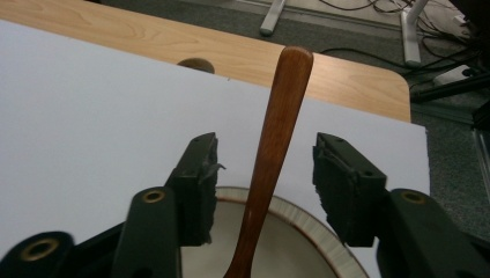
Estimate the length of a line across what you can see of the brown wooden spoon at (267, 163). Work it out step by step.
Physical size ≈ 1.2 cm
Opposite edges: (256, 160), (281, 167)
Size in the image = √((281 - 256)² + (167 - 160)²) = 26 px
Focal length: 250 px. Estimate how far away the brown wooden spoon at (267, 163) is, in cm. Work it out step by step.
Distance from the camera = focal length × physical size / size in the image = 250 × 1.2 / 26 = 11.5 cm
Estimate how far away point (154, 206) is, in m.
0.07
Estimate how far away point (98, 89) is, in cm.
25.5
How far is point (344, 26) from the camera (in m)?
1.46
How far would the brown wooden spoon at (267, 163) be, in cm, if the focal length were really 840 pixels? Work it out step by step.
Distance from the camera = focal length × physical size / size in the image = 840 × 1.2 / 26 = 38.8 cm
